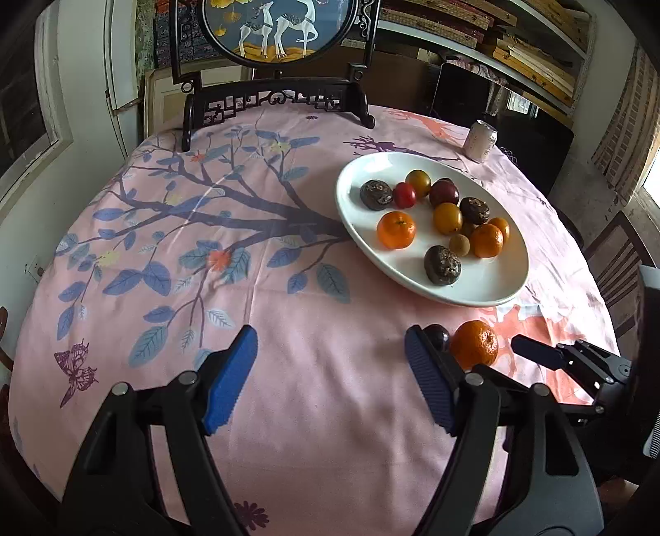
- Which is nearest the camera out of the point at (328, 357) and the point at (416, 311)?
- the point at (328, 357)
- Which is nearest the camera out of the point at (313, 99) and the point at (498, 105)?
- the point at (313, 99)
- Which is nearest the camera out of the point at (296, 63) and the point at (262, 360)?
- the point at (262, 360)
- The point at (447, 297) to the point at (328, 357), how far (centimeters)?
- 10.5 cm
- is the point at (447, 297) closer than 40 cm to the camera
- yes
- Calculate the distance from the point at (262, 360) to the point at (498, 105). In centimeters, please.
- 292.7 cm
